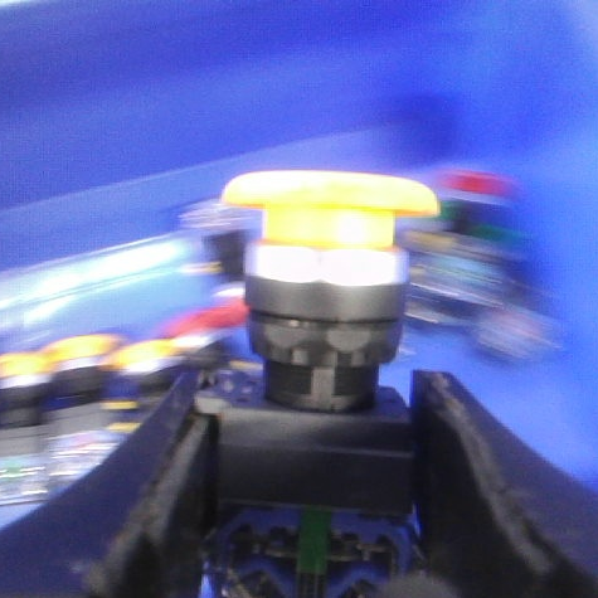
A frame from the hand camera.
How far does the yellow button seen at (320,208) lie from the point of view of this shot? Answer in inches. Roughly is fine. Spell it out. four inches
